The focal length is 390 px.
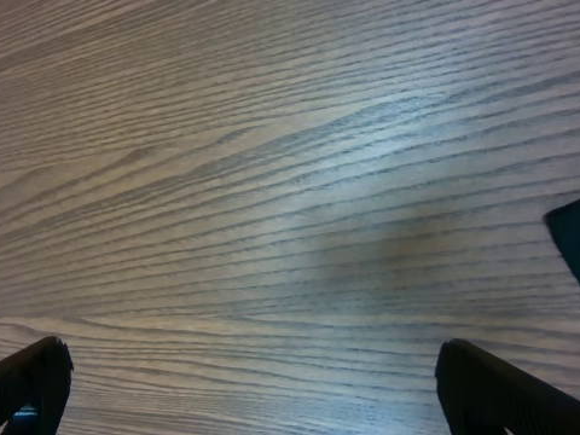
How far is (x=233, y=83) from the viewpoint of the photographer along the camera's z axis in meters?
0.24

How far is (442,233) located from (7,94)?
1.092 ft

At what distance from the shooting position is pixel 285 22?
0.23 metres

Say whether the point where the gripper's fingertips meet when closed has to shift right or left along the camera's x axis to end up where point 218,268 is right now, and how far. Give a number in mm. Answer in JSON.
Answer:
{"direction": "left", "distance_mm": 39}

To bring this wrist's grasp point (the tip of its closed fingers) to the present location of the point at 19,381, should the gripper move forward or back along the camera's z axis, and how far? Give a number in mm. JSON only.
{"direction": "back", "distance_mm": 24}

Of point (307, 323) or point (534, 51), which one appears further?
point (307, 323)

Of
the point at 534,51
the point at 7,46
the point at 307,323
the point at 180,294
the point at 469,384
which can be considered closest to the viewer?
the point at 469,384

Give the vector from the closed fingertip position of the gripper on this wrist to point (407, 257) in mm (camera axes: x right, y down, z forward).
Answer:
(75, -12, 132)

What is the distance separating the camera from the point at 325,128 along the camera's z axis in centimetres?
23.2

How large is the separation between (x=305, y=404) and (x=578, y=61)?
0.777 feet

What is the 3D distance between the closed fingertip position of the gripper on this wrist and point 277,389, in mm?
176

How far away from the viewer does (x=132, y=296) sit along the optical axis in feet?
0.90

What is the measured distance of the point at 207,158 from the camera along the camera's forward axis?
0.25 m

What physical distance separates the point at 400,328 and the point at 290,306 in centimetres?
6.5

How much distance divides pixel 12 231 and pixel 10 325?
8.2cm

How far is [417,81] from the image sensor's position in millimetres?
218

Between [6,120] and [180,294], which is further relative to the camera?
[6,120]

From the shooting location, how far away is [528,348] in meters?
0.22

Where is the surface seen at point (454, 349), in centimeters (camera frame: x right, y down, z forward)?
(3.7, 3.0, 9.2)

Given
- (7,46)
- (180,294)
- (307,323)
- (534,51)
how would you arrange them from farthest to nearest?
(7,46) > (180,294) > (307,323) > (534,51)

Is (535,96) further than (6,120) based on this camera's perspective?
No

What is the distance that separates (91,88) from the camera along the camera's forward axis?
0.885 feet

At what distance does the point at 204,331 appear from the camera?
0.26 meters

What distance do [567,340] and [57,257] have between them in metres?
0.33

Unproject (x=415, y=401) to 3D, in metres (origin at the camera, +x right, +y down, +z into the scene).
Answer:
(0.071, 0.106, 0.233)

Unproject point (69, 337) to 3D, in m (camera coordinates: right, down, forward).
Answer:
(-0.175, 0.095, 0.294)

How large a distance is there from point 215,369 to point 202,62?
0.670 ft
